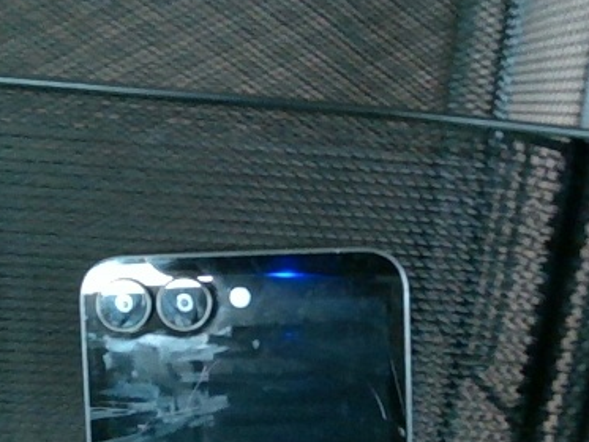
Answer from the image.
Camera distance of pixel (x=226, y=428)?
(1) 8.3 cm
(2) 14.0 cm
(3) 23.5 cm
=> 2
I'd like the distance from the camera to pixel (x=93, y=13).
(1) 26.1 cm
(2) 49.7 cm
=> 1
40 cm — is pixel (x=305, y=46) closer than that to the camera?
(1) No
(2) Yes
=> 2
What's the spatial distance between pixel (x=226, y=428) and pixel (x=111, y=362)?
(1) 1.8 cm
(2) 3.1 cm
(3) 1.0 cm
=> 2
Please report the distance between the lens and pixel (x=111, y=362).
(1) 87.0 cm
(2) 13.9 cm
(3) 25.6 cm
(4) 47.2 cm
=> 2
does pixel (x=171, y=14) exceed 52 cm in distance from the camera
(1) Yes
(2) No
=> 2
